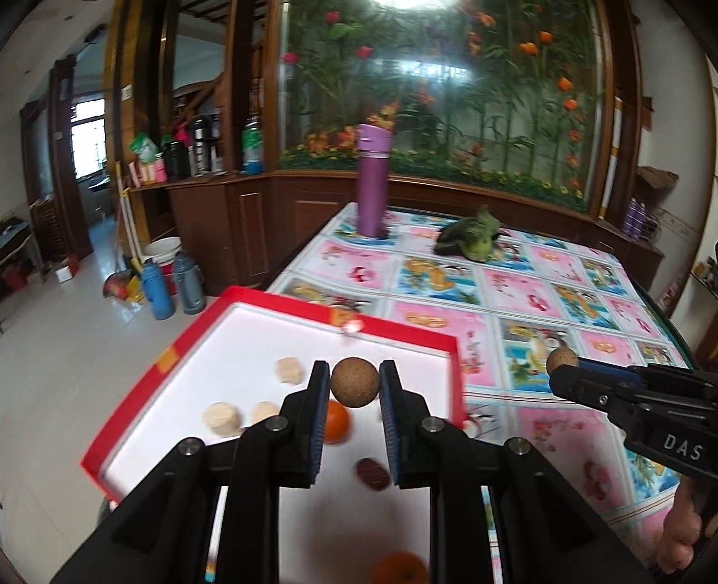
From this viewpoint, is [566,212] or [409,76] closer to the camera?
[409,76]

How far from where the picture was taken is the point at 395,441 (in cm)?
7.7

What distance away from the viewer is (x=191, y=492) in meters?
0.048

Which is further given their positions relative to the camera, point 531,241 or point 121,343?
point 121,343

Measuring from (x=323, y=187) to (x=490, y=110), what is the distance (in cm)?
90.6

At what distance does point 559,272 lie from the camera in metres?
0.485

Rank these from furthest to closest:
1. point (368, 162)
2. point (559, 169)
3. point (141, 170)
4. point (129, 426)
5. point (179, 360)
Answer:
point (141, 170) > point (559, 169) > point (368, 162) > point (179, 360) > point (129, 426)

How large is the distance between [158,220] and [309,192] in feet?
3.813

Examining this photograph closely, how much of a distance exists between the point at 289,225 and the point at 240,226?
260 millimetres

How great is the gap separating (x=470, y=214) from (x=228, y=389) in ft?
4.203

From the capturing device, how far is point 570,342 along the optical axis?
0.304 m

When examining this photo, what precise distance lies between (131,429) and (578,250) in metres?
0.857

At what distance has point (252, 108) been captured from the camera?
1.243 metres

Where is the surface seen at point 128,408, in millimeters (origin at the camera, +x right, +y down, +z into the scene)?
(-184, 92, 159)

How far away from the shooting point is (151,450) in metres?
0.152

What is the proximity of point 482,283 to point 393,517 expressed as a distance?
0.362 m

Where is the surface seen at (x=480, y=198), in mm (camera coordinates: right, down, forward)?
(561, -433, 1188)

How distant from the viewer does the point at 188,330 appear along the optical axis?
236 mm

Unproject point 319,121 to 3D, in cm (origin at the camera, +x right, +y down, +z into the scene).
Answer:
(-18.5, -82.8, 120.8)

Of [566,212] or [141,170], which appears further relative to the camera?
[141,170]

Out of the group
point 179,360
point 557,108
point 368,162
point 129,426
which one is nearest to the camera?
point 129,426

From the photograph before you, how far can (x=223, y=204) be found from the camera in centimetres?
125.3

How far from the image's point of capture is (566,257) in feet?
1.727
